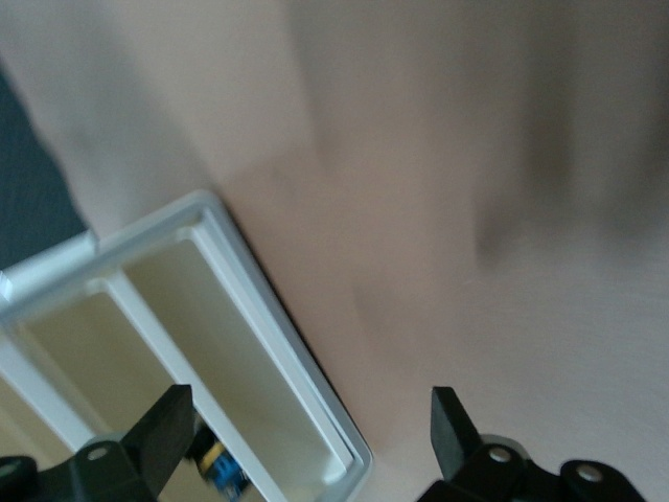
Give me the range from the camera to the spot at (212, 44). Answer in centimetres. roughly 21.9 cm
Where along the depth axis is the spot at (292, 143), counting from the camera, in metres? roughly 0.219 m
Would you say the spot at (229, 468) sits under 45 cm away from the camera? yes
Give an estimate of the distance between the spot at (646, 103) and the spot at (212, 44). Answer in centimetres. roughly 20.1 cm
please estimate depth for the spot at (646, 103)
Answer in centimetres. roughly 11.1 cm
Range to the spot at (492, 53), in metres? roughly 0.130 m
